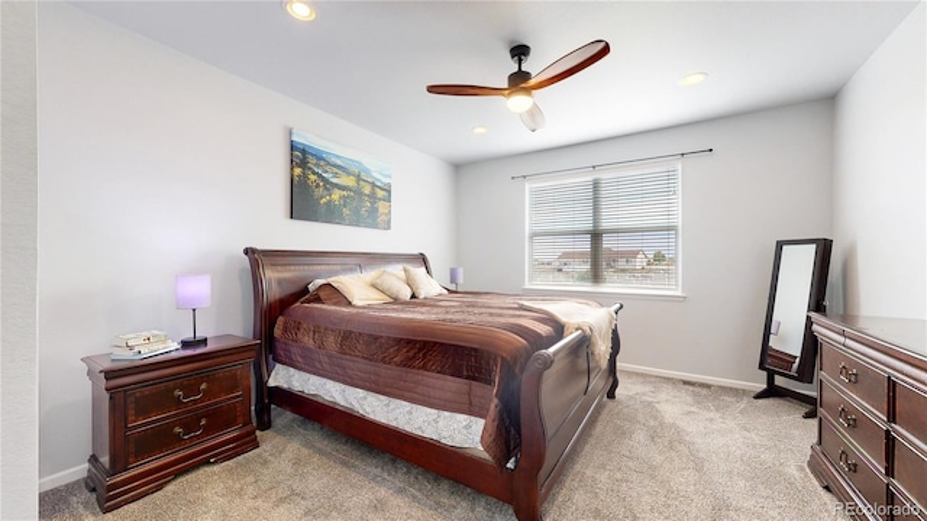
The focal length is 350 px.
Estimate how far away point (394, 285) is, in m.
3.266
